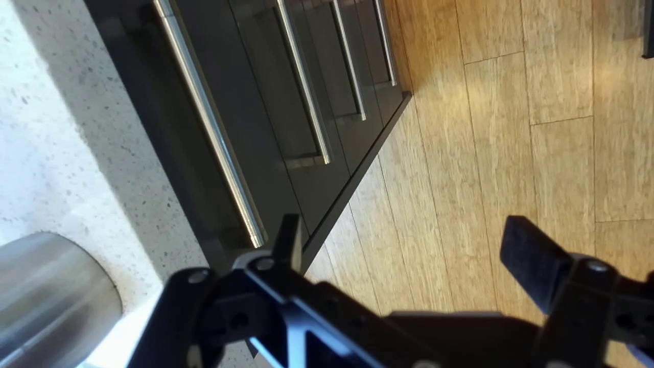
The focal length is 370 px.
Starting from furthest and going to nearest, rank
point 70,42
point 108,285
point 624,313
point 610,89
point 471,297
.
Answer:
point 471,297
point 610,89
point 108,285
point 70,42
point 624,313

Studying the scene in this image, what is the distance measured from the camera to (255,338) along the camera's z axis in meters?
0.12

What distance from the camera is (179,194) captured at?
0.24 metres

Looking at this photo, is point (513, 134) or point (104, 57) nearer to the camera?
point (104, 57)

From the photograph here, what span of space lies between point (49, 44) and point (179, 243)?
12.0 cm

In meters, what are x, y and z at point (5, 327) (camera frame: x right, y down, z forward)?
(-0.159, 0.070, 0.185)

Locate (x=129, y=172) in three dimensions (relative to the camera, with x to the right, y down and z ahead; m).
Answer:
(-0.107, -0.007, 0.201)

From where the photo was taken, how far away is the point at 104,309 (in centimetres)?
22.5

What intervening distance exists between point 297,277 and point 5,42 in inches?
6.87

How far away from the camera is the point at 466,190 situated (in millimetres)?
1078

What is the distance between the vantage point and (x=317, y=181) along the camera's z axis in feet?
1.46

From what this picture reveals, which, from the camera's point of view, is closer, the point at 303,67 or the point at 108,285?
the point at 108,285

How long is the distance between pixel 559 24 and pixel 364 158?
1.972 feet

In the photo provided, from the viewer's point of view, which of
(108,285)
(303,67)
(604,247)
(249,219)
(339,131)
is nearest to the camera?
(108,285)

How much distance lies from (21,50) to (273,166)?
21.8 cm

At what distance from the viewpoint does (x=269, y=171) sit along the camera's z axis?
358 mm

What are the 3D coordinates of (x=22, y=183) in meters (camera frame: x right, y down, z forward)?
(-0.175, -0.001, 0.214)

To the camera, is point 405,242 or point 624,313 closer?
point 624,313

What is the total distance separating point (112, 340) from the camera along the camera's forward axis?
0.26 metres

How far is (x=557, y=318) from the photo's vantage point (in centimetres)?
8.5

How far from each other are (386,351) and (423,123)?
1018mm

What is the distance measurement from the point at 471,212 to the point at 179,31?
1.03m

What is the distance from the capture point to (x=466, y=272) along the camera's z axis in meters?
1.20
